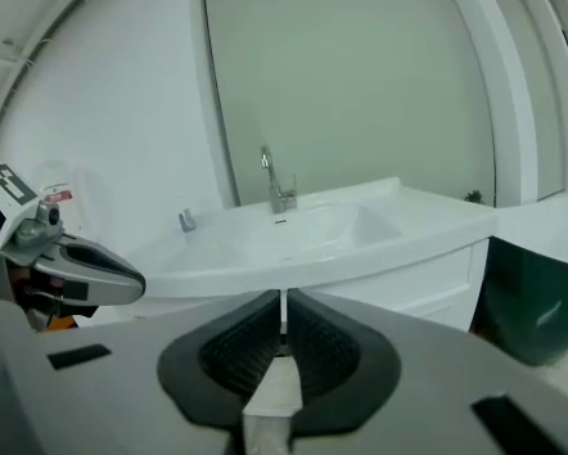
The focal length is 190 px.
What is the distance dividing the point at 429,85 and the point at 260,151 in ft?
3.153

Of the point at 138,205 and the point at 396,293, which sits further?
the point at 138,205

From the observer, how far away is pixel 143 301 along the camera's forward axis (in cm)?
43.3

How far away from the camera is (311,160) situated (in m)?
0.879

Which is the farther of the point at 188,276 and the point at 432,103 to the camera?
the point at 432,103

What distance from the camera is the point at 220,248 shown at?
28.29 inches

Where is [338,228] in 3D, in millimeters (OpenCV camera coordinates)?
(199, 5, 701)

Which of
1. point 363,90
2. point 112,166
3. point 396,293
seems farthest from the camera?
point 112,166

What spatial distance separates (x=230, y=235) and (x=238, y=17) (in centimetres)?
112.4

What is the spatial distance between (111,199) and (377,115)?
60.26 inches

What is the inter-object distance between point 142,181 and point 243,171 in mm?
544

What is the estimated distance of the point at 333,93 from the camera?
768mm

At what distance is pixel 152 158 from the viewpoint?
808 mm

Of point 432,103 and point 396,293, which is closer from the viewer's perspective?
point 396,293

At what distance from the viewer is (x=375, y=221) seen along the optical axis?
549 mm

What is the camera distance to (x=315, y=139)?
2.779 feet

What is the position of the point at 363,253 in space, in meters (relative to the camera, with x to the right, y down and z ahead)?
(0.136, 0.048, 0.326)

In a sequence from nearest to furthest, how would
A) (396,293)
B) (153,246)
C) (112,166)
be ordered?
(396,293), (153,246), (112,166)

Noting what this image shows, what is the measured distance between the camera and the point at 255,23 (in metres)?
0.663

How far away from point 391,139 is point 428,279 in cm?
74.8

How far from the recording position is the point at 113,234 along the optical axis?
98.4 cm

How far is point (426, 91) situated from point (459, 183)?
530 mm

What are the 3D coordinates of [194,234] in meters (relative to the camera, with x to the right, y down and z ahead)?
(-0.363, 0.035, 0.756)
